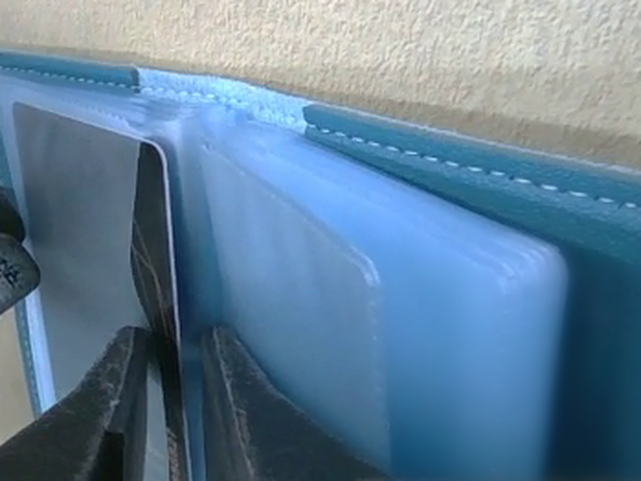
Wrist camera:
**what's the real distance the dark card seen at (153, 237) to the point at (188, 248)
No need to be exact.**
Approximately 7 millimetres

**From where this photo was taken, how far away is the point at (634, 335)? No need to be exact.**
Approximately 97 millimetres

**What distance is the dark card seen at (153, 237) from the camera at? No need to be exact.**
Approximately 138 millimetres

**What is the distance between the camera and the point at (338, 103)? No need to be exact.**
Approximately 120 millimetres

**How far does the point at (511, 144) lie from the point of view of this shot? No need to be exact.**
Approximately 106 millimetres

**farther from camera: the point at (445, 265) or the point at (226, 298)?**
The point at (226, 298)

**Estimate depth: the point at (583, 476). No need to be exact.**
Approximately 108 millimetres

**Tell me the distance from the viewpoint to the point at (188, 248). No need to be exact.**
Approximately 137 millimetres

